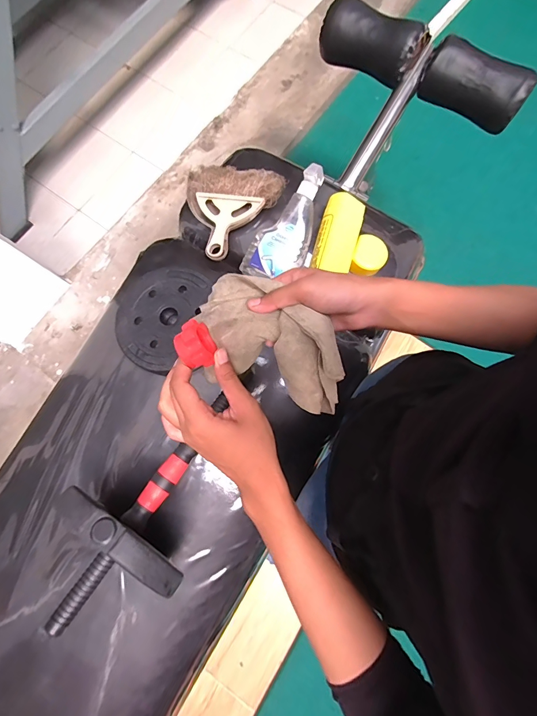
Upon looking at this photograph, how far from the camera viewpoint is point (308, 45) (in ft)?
4.57

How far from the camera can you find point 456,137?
1.25 meters

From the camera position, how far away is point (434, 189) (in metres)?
1.34

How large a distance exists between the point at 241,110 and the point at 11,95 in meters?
0.82

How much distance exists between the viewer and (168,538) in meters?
0.54

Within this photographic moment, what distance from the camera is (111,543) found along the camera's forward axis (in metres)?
0.39

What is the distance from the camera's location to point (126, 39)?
166.5 cm

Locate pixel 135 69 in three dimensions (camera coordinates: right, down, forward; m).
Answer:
(-0.685, -1.488, 1.765)

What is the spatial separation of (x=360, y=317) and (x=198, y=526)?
0.41m

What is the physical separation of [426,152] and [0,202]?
5.496ft

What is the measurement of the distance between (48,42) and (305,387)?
98.16 inches

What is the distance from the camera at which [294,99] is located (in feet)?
4.45

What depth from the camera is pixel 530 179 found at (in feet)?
4.49

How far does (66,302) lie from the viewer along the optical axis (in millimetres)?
1212

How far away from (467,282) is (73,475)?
1.47 m

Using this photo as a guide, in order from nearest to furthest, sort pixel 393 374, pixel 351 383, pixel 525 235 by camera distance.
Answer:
pixel 393 374 → pixel 351 383 → pixel 525 235

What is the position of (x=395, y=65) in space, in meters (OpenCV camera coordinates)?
(0.289, -0.667, 0.784)

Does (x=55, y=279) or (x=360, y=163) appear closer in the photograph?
(x=360, y=163)

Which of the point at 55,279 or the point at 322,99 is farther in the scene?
the point at 322,99

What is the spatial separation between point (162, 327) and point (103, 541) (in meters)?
0.29

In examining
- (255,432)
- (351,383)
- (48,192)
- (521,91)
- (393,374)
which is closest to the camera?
(255,432)

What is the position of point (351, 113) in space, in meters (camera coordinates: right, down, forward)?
(0.315, -0.931, 1.313)

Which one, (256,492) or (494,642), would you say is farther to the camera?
(256,492)
